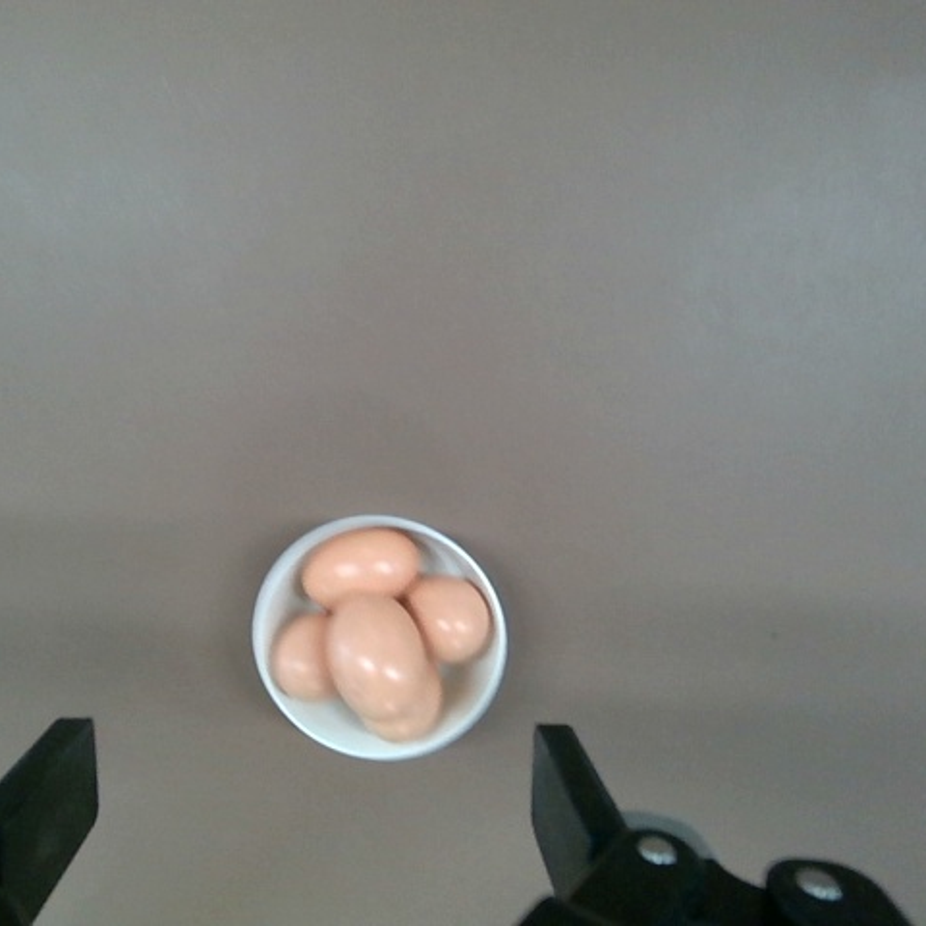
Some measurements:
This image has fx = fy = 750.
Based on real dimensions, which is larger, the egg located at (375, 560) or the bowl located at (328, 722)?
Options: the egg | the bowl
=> the bowl
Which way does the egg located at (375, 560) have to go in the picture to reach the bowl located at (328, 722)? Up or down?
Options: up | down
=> down
